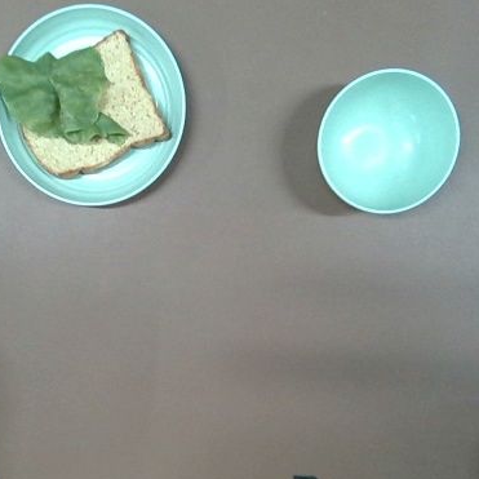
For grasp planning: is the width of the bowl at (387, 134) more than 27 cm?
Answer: no
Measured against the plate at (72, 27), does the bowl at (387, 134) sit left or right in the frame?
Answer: right
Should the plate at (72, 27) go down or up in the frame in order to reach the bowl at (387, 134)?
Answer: down
